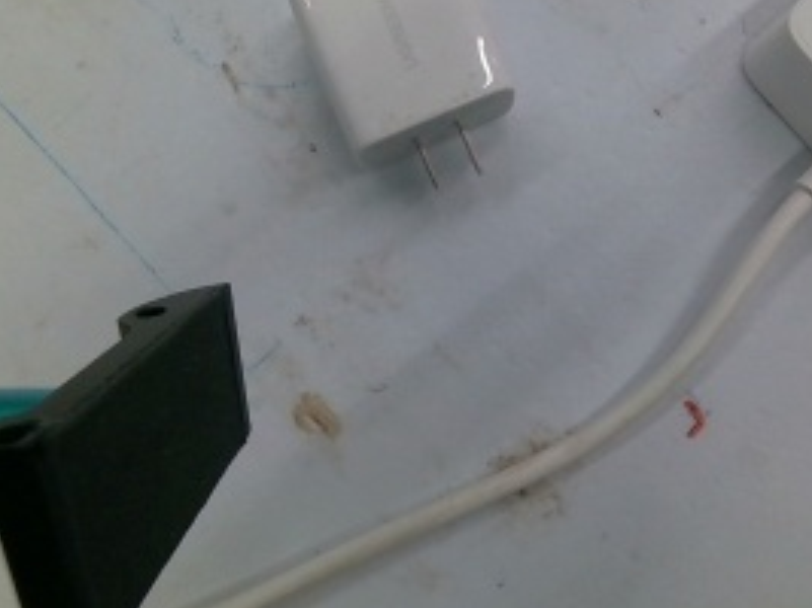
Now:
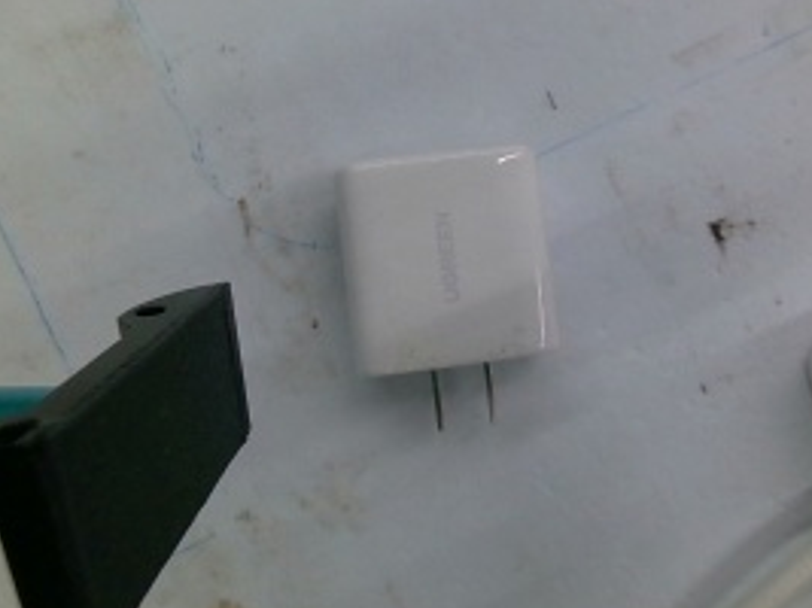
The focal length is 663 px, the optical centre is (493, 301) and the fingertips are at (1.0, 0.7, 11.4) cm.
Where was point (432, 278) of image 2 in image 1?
[390, 53]
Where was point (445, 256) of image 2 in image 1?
[397, 34]
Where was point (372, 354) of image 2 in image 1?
[360, 130]
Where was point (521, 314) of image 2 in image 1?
[470, 63]
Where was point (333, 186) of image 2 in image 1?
[297, 31]
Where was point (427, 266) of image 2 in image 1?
[384, 46]
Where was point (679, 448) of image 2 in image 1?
[651, 168]
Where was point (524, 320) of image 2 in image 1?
[474, 66]
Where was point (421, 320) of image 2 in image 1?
[391, 90]
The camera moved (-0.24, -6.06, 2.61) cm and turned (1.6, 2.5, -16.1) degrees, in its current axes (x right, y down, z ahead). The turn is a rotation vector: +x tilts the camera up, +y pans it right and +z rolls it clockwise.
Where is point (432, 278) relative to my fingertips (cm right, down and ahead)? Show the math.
Match in image 1: (390, 53)
Lens distortion: small
Without the rotation = (390, 53) rotated by (-1.6, -2.5, 16.1) degrees = (432, 50)
Shift in y = 50 - 278 = -228 px
Pixels from centre = 50 - 301 = -251 px
Depth = (focal length · move down - pixels from centre · move ahead) / shift = (663 · (-6.06) - (-251) · 2.61) / (-228) = (-4017.78 - (-655.11)) / (-228) = -3362.67 / (-228) = 14.7 cm
Right of the camera = (x - centre x) · depth / focal length = (432 - 493) · 14.7 / 663 = -1.4 cm
Down from the camera = (y - centre y) · depth / focal length = (278 - 301) · 14.7 / 663 = -0.5 cm
Offset = (right, down, depth) - fingertips = (-1.4, -0.5, 14.7) - (1.0, 0.7, 11.4) = (-2.4, -1.2, 3.3) cm
If I closed now, would that point be between the fingertips? no
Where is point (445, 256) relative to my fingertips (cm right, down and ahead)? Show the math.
Match in image 1: (397, 34)
Lens distortion: small
Without the rotation = (397, 34) rotated by (-1.6, -2.5, 16.1) degrees = (444, 34)
Shift in y = 34 - 256 = -222 px
Pixels from centre = 34 - 301 = -267 px
Depth = (focal length · move down - pixels from centre · move ahead) / shift = (663 · (-6.06) - (-267) · 2.61) / (-222) = (-4017.78 - (-696.87)) / (-222) = -3320.91 / (-222) = 15.0 cm
Right of the camera = (x - centre x) · depth / focal length = (445 - 493) · 15.0 / 663 = -1.1 cm
Down from the camera = (y - centre y) · depth / focal length = (256 - 301) · 15.0 / 663 = -1.0 cm
Offset = (right, down, depth) - fingertips = (-1.1, -1.0, 15.0) - (1.0, 0.7, 11.4) = (-2.1, -1.7, 3.6) cm
If I closed now, would that point be between the fingertips? no
